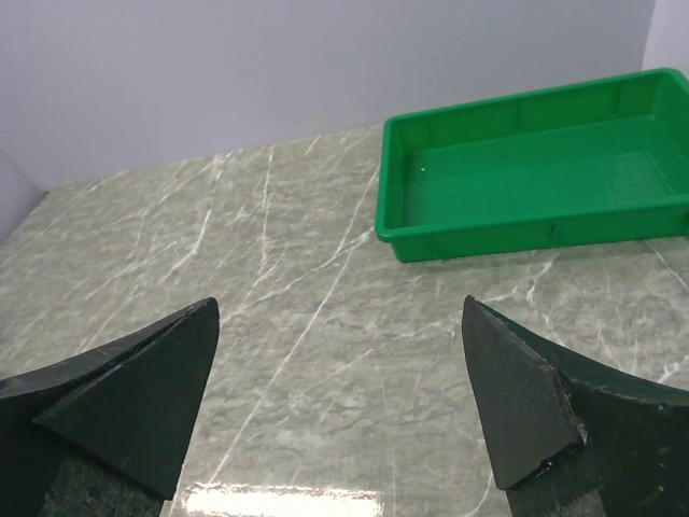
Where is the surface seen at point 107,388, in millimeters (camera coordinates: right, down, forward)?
(-49, 26, 83)

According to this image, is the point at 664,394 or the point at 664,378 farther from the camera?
the point at 664,378

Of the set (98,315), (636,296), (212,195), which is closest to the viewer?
(636,296)

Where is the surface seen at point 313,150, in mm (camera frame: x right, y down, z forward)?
(-68, -185, 731)

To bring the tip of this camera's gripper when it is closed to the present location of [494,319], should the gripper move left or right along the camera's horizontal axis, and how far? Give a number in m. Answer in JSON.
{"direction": "right", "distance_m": 0.044}

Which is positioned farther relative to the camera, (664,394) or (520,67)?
(520,67)

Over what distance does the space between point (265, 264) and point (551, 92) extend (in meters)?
0.448

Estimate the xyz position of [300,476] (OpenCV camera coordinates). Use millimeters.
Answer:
(-46, 196, 374)

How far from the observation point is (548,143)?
0.581 m

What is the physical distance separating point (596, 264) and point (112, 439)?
46.5cm

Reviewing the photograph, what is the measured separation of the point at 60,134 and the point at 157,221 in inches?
12.91

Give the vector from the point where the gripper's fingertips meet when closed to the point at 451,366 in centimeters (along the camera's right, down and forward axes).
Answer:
(10.0, 8.7, 25.6)

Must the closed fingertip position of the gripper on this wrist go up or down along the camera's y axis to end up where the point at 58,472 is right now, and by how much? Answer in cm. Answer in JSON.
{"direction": "down", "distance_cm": 1.7}

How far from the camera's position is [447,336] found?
427mm

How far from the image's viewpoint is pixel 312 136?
2.506ft

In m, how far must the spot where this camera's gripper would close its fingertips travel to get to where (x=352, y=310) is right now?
0.334

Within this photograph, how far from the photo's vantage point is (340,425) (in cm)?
39.5

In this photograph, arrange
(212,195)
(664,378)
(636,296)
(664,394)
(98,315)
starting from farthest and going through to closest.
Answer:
1. (212,195)
2. (98,315)
3. (636,296)
4. (664,378)
5. (664,394)

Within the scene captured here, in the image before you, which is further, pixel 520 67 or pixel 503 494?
pixel 520 67

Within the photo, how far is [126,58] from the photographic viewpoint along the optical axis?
0.695 m

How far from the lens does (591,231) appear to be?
1.430ft

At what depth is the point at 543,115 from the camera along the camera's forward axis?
0.583m

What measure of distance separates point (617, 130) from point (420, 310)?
14.91 inches

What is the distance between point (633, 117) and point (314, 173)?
460 mm

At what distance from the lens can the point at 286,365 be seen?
455mm

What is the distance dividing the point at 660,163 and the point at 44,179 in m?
1.138

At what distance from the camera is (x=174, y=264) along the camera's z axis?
24.59 inches
